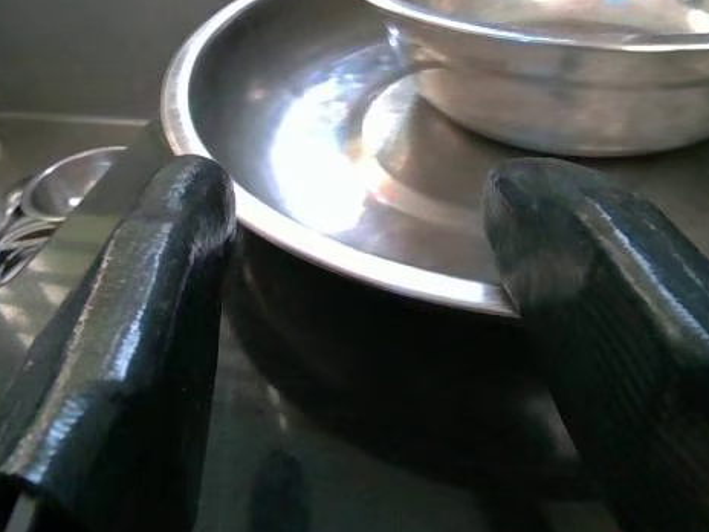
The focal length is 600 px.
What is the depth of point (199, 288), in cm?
6.9
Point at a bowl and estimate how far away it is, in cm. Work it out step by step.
Pixel: (51, 196)
Edges: (30, 216), (98, 148)
Span in pixels = sqrt((98 - 30)^2 + (216 - 148)^2) = 96 px
Actual span: about 8.6 cm
Distance from the camera = focal length * actual span / span in pixels = 600 * 8.6 / 96 = 53.8 cm
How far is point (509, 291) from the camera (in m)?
0.093
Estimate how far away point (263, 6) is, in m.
0.210
